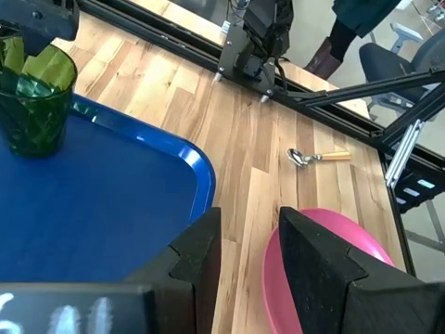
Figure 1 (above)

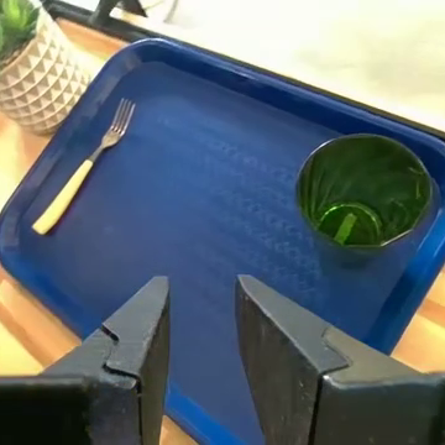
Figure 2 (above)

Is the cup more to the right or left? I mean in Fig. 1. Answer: left
